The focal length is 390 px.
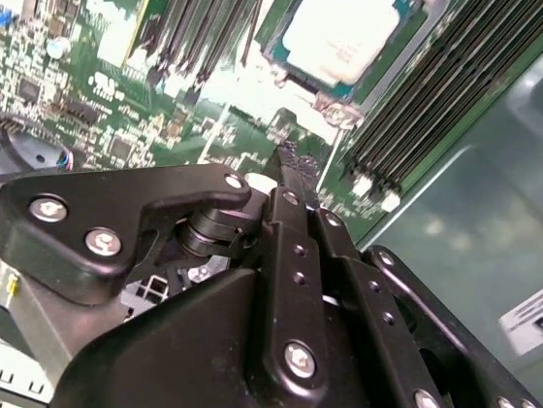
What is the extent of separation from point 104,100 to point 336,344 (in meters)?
0.191

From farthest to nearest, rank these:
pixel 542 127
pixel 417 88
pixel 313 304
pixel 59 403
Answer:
pixel 417 88 → pixel 542 127 → pixel 313 304 → pixel 59 403

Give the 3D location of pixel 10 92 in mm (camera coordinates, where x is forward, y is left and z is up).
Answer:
(212, 150, 64)

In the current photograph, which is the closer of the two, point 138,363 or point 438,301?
point 138,363

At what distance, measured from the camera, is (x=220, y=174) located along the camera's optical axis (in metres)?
0.113

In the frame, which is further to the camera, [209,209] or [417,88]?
[417,88]

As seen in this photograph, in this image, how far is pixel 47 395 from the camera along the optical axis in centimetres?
23.8

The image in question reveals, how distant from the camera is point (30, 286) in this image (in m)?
0.067

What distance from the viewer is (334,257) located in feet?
0.349

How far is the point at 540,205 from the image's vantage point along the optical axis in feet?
0.508

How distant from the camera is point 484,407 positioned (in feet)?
0.268

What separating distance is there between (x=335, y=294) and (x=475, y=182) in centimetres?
13.0

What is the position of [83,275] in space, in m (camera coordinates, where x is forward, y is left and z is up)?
(0.065, 0.032, -0.012)

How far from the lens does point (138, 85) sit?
20.7 cm

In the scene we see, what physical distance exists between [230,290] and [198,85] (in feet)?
0.466

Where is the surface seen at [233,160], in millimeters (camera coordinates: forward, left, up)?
(231, 23, 26)

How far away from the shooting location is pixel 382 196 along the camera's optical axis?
0.220 metres

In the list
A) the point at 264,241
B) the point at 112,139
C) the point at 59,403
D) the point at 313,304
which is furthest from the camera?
the point at 112,139

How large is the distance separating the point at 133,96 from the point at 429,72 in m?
0.157

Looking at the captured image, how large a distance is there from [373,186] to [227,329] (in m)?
0.168

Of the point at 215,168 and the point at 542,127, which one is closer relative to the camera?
the point at 215,168

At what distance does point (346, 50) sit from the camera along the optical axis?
0.605ft

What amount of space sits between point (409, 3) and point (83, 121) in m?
0.184
